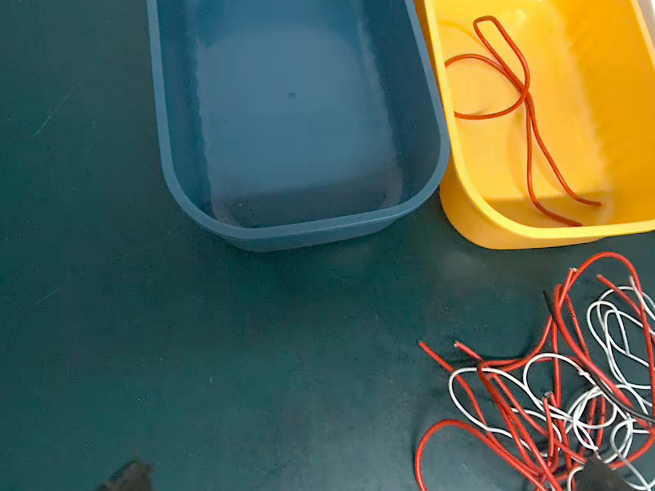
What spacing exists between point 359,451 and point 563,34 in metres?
0.357

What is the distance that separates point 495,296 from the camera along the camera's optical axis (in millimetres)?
294

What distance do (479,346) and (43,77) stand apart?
1.154 ft

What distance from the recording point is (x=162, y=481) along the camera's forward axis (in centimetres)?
25.2

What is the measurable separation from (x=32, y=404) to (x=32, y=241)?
0.305 feet

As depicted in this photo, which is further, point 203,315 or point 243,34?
point 243,34

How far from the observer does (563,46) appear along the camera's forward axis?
0.356 metres

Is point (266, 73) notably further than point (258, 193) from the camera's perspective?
Yes

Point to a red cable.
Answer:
(529, 141)

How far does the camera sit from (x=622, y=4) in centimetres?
30.1

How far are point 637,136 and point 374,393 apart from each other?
0.836 ft

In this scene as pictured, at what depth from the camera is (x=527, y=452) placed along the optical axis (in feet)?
0.867

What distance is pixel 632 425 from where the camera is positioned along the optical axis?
0.882 ft

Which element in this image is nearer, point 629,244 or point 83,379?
point 83,379

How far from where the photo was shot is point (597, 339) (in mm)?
287

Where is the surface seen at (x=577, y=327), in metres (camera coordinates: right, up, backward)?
(0.176, -0.054, -0.287)

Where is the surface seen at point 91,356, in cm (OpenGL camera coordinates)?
(-13.9, -6.2, -27.0)

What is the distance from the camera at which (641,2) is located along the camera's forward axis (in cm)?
30.8
